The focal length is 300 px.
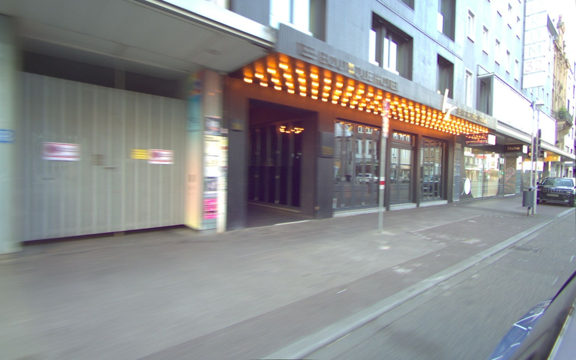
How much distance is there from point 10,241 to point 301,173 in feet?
22.1

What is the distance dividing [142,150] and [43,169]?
5.53 feet

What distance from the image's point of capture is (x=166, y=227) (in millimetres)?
7001

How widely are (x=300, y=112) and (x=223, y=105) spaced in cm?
322

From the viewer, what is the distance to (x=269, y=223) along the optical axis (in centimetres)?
762

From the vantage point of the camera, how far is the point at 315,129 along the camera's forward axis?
877cm

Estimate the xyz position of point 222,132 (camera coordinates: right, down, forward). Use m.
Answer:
(-1.36, -0.95, 6.59)

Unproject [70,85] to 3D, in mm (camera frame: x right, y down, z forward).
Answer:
(-3922, -1607, 5474)

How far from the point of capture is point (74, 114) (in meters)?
5.44

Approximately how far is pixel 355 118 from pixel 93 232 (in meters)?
7.67

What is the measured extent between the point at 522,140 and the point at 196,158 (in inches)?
800

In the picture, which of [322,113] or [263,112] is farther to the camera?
[263,112]

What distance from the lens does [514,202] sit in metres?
15.4

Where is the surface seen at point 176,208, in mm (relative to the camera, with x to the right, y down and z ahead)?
(-2466, 714, 6815)

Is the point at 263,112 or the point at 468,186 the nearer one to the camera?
the point at 263,112

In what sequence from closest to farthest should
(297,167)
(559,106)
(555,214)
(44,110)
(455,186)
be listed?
(44,110) < (297,167) < (555,214) < (455,186) < (559,106)

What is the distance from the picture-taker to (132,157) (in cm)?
612

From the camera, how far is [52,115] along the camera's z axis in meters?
5.30

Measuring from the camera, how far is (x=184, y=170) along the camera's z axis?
6.90 metres

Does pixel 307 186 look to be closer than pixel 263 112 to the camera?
Yes

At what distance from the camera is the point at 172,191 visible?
22.1ft

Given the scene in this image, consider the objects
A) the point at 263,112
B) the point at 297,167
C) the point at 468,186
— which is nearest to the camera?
the point at 297,167

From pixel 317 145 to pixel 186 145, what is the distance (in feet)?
12.0
